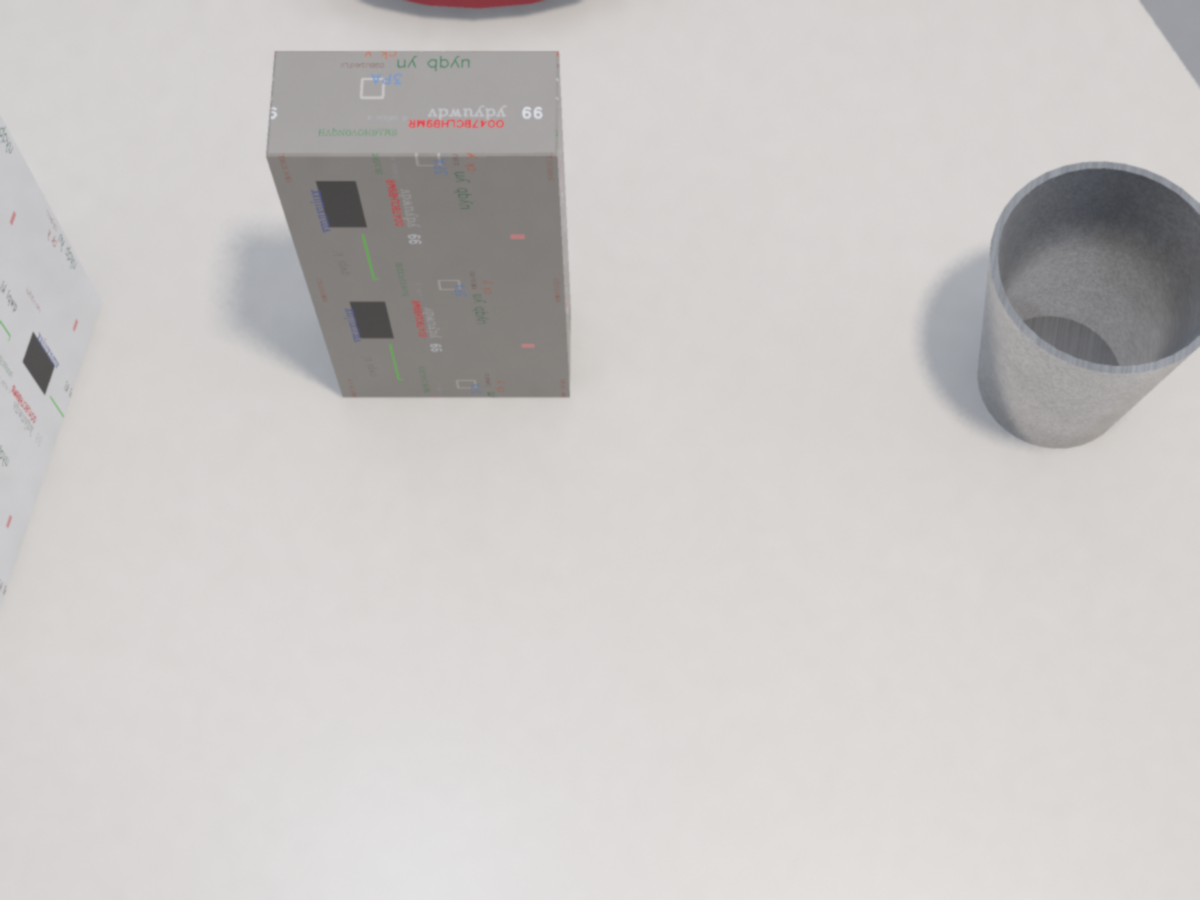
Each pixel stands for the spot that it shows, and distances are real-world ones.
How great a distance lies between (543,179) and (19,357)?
0.760 feet

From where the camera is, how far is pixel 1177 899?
2.291 feet

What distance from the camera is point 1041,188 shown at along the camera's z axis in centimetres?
70.5

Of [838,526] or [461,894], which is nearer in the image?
[461,894]

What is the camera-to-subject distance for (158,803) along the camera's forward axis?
2.344 feet

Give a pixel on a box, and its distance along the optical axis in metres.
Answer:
(429, 216), 0.641 metres

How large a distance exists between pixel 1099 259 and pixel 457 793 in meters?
0.327

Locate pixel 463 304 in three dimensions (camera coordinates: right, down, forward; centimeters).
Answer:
(-5.1, -5.4, 70.1)

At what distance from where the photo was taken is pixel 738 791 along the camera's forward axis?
28.14 inches

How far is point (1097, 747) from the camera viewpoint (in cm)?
72.0

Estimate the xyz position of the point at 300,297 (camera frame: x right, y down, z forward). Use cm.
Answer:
(-12.6, -6.4, 79.8)

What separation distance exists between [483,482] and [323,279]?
12.2 centimetres

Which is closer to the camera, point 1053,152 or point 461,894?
point 461,894

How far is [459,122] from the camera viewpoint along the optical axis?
610mm

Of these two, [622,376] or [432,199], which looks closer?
[432,199]

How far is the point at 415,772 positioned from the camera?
2.357 feet

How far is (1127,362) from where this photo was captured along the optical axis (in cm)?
77.0

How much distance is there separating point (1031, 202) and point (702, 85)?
0.611 ft
